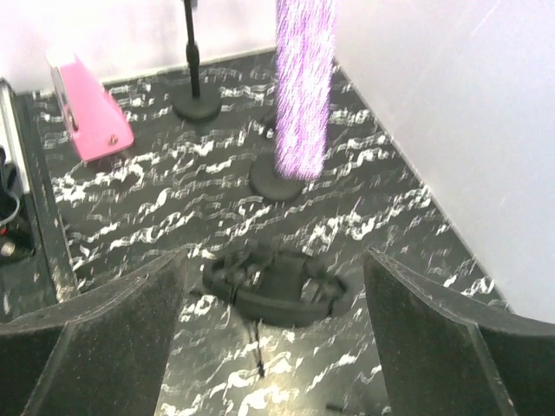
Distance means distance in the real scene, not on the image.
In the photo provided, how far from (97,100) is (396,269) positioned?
2.024 feet

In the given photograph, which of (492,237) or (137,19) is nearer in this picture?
(492,237)

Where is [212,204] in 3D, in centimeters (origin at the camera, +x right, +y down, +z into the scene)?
(-12.5, -1.2, 65.4)

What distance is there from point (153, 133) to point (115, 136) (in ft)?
0.259

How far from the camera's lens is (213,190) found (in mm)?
669

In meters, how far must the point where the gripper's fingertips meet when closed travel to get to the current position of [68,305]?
0.082

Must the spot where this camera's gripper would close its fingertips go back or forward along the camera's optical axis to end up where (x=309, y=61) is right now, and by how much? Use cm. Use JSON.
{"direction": "forward", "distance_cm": 7.0}

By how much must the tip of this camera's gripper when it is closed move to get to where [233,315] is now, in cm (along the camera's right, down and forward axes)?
(-7.3, 15.5, 42.0)

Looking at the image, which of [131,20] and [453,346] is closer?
[453,346]

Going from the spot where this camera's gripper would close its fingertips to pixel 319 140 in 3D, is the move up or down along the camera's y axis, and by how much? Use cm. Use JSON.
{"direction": "up", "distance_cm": 6.9}

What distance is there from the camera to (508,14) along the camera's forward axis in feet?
1.637

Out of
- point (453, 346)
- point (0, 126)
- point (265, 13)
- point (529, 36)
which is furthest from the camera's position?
point (265, 13)

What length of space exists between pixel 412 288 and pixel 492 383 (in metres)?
0.038

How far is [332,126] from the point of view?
786 mm

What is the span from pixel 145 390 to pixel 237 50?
2.894 feet

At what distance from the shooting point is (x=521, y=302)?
2.068ft

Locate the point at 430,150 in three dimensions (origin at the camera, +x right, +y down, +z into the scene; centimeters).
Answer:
(32.1, -12.8, 71.1)

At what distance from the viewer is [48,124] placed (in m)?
0.678

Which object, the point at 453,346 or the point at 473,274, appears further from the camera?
the point at 473,274

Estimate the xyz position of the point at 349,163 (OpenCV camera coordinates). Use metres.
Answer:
(0.156, -0.105, 0.746)

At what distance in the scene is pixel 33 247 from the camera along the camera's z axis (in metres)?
0.574

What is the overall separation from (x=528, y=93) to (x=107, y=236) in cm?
72.1

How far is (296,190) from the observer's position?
680mm

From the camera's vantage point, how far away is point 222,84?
79.3 cm

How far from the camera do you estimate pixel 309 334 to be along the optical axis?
1.882ft

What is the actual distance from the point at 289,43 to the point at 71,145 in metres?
0.612

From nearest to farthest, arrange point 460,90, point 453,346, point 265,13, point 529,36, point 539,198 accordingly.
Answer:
point 453,346
point 529,36
point 539,198
point 460,90
point 265,13
